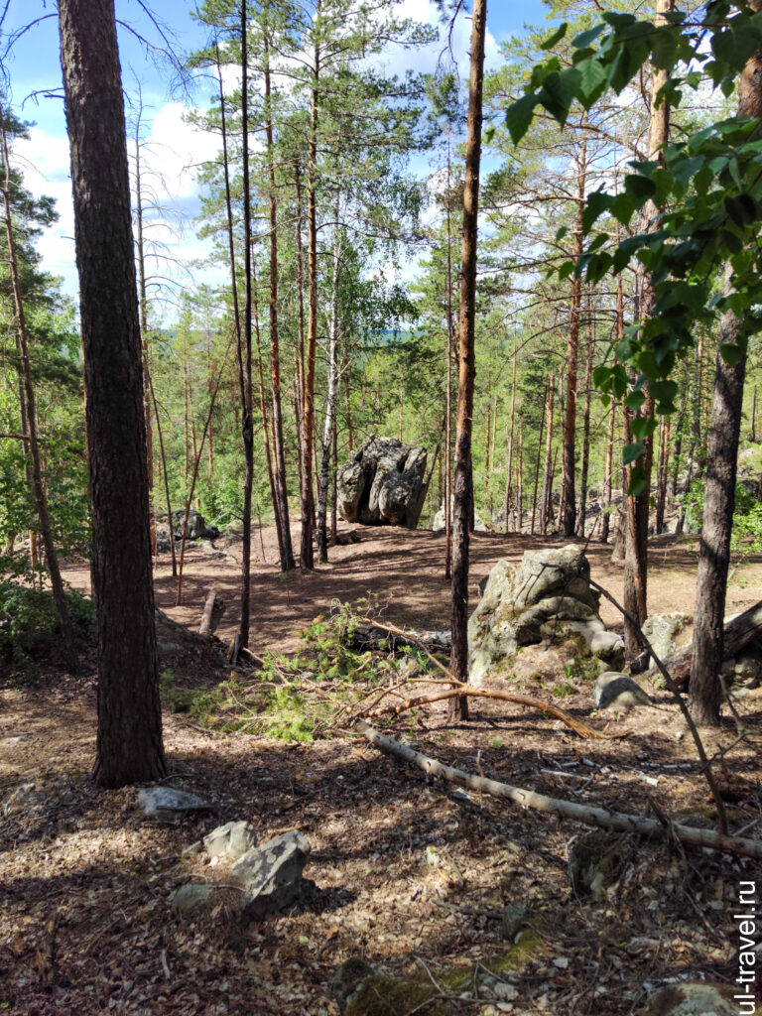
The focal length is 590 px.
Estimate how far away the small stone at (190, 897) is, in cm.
319.1
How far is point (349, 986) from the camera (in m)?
2.686
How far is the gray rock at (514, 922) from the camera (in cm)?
304.1
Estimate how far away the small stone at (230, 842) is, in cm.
362.5
